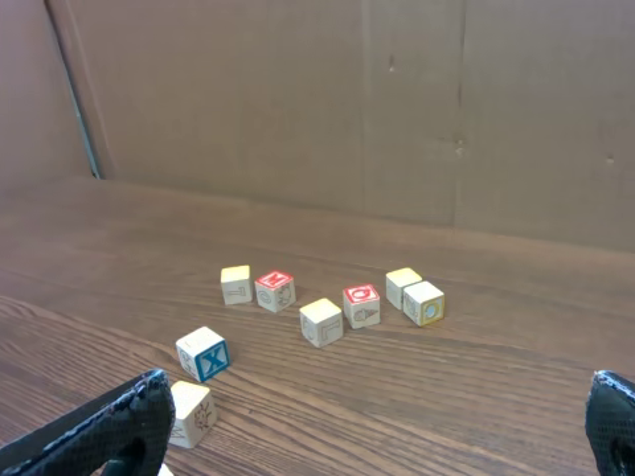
the whitish block at column 191, row 396 fingertip range (cm):
26.6
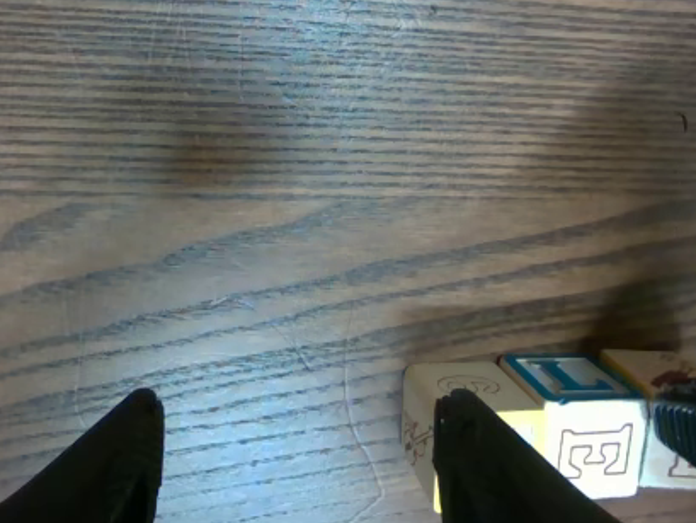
the whitish block at column 650, row 368 fingertip range (cm):
12.9
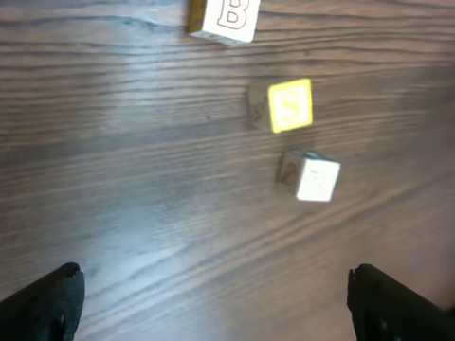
the whitish block at column 310, row 171 fingertip range (cm):
14.4
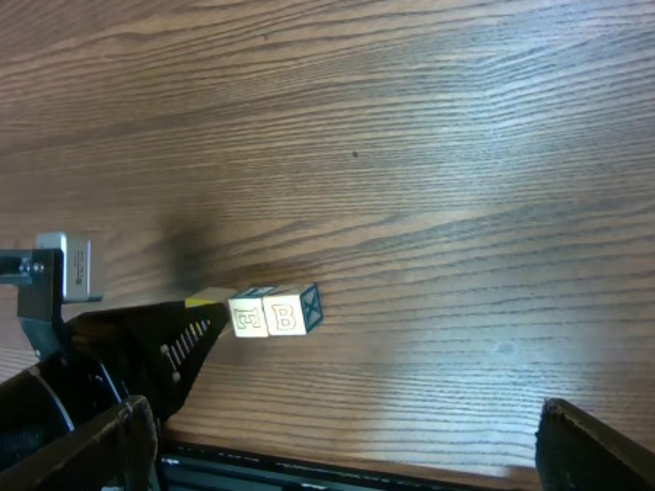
the whitish block at column 293, row 302 fingertip range (cm):
23.8
